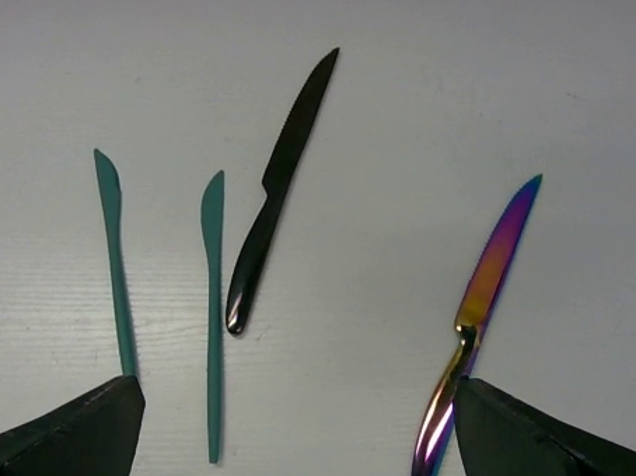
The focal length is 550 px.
Since the black knife at (278, 189) won't move, the iridescent purple knife at (478, 315) must go to the left in the image to meet it.
the on-screen vertical direction for getting the iridescent purple knife at (478, 315) to the black knife at (278, 189) is up
